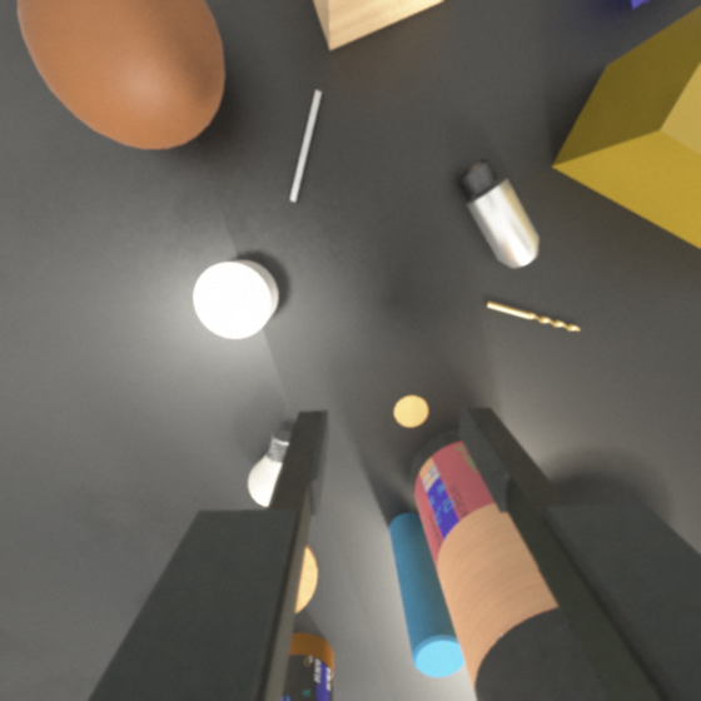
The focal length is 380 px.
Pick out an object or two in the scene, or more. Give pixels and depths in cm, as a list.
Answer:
- cylinder (423, 600): 18.9 cm
- plug (500, 215): 17.9 cm
- cap (235, 298): 18.1 cm
- bulb (268, 467): 21.2 cm
- coin (411, 411): 22.7 cm
- bottle (495, 587): 13.6 cm

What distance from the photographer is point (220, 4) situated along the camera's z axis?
16.9 centimetres

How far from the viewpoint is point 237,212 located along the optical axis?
0.635ft

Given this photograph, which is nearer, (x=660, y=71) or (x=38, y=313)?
(x=660, y=71)

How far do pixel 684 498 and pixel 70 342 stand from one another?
39.7cm

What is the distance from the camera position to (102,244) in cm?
19.6

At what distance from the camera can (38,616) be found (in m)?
0.26

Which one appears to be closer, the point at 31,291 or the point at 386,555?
the point at 31,291

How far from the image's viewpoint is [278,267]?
0.663 ft

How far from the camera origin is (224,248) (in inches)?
7.83

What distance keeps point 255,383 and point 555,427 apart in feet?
0.61

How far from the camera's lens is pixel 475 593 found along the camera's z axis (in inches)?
5.57

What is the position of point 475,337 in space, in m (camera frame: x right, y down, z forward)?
(0.072, -0.008, 0.217)

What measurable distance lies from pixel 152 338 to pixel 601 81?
0.26 m

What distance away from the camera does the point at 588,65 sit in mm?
181

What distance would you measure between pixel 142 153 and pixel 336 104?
0.320ft

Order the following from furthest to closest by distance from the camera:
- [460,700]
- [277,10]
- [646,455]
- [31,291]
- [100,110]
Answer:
[460,700], [646,455], [31,291], [277,10], [100,110]

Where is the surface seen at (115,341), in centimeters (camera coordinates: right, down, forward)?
(-13.1, -0.5, 21.1)
